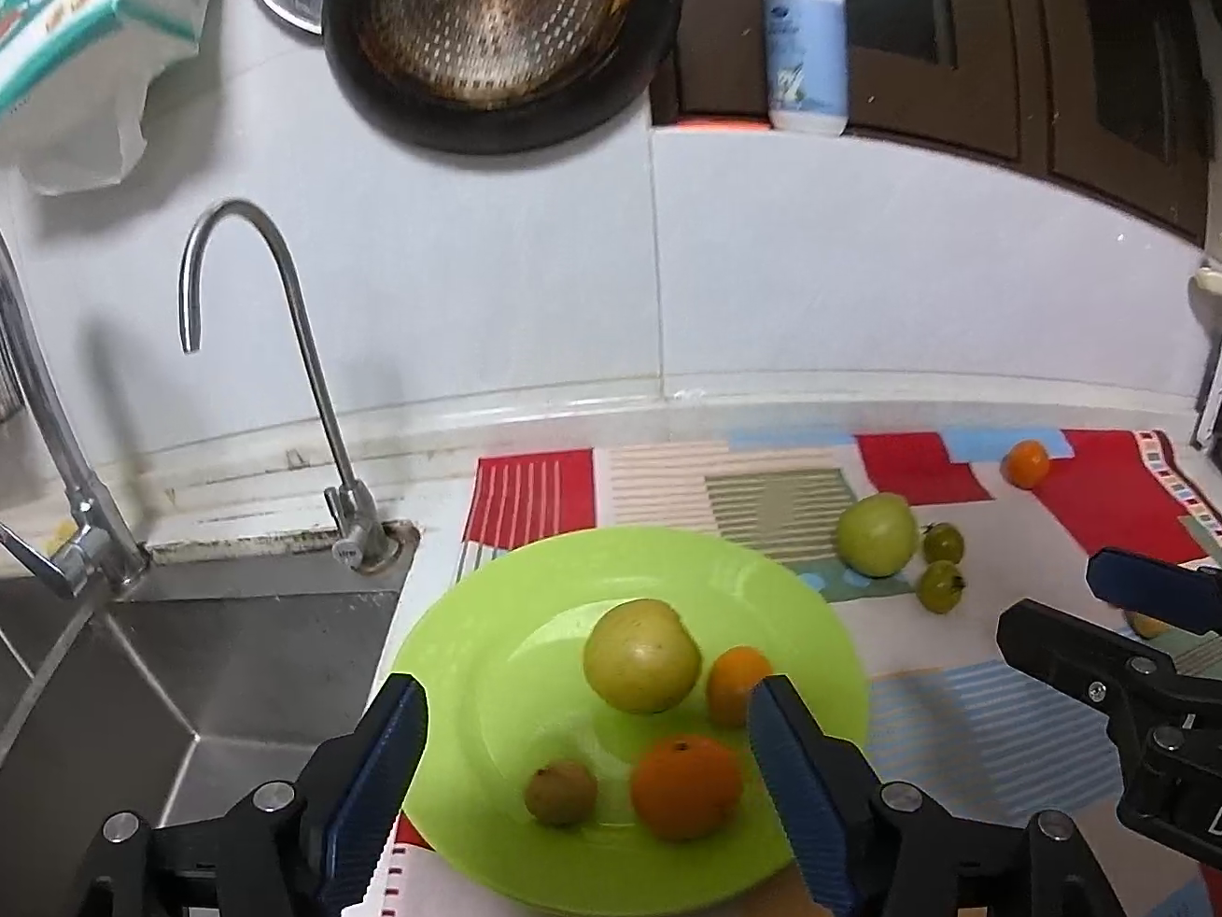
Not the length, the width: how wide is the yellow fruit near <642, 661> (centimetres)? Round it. 5
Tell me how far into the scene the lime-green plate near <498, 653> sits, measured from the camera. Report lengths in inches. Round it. 11
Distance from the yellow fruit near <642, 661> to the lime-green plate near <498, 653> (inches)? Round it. 4
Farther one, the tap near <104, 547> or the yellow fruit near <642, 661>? tap
